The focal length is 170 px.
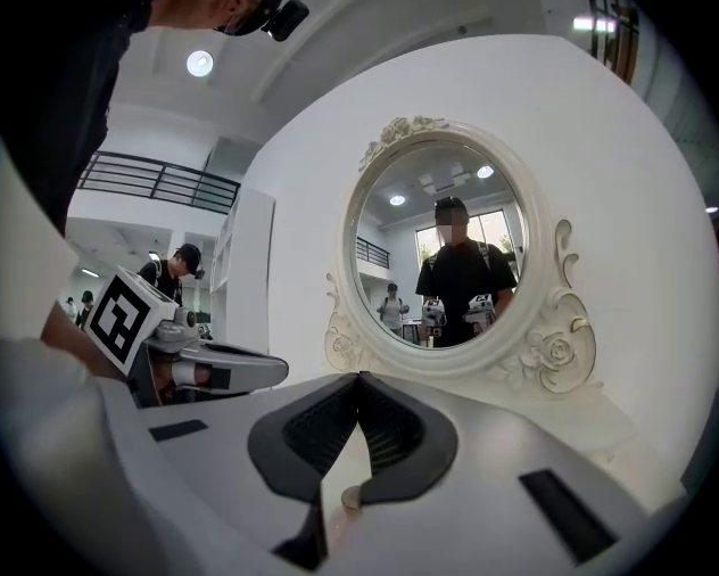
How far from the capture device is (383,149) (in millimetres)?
433

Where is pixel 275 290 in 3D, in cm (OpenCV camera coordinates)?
(-46.7, 1.6, 90.6)

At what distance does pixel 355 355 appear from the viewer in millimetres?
457

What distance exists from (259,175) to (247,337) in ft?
5.973

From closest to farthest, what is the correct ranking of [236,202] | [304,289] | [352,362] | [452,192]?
[452,192], [352,362], [304,289], [236,202]

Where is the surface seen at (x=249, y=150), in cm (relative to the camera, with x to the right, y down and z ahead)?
(-271.2, -339.5, 315.7)

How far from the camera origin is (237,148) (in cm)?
292.8

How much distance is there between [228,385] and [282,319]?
75.9 cm

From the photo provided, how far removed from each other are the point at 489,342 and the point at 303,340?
2.046 ft

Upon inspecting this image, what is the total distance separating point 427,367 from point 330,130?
1120 mm

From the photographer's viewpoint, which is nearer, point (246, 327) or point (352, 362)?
point (352, 362)

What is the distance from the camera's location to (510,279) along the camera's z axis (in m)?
0.267

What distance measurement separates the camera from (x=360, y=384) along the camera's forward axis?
0.100 meters

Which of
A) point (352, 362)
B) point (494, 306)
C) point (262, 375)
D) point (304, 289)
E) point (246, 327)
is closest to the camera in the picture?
point (262, 375)

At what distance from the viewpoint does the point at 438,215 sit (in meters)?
0.381

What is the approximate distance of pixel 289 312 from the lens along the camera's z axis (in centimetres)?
76.9

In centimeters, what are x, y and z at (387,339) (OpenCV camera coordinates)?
(6.7, 12.4, 40.0)

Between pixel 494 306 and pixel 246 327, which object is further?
pixel 246 327

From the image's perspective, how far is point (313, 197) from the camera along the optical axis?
720 millimetres

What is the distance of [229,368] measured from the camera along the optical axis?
11.4cm

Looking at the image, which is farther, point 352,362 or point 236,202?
point 236,202

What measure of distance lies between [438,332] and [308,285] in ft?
1.632

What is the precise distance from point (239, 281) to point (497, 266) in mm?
1134
